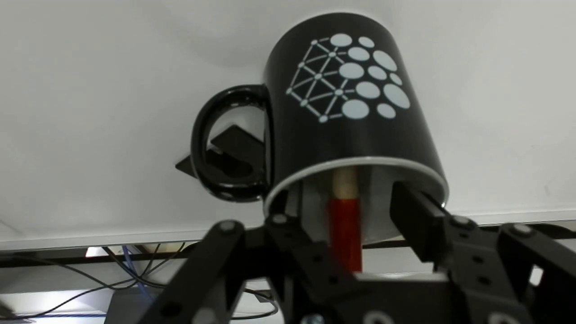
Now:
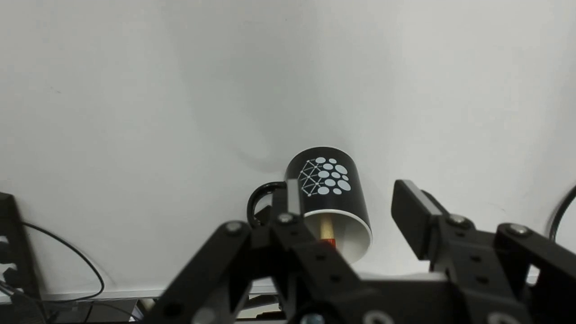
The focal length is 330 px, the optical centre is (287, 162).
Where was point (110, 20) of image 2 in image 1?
out of view
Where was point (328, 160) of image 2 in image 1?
[357, 41]
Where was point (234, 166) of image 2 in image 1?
[165, 54]
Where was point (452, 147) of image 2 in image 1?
out of view
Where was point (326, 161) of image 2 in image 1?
[354, 42]
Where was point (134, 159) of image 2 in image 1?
out of view
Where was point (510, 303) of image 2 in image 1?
on the gripper
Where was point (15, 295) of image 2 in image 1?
out of view
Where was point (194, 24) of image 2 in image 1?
out of view
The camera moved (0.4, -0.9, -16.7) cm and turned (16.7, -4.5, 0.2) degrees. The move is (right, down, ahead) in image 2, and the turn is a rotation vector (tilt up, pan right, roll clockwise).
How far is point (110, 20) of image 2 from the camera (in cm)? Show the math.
Match in image 1: out of view, so can't triangulate
Depth: about 28.9 cm
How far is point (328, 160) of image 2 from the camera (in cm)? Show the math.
Match in image 1: (357, 41)
Lens distortion: small
With the camera's turn undone = (357, 41) rotated by (-16.7, 4.5, -0.2) degrees = (379, 141)
Disparity in x = 379 - 328 = 51 px
Pixels from centre = 379 - 287 = 92 px
Depth = (focal length * move right - pixels from centre * move ahead) / disparity = (330 * 0.4 - 92 * (-16.7)) / 51 = (132 - (-1536.4)) / 51 = 1668.4 / 51 = 32.7 cm
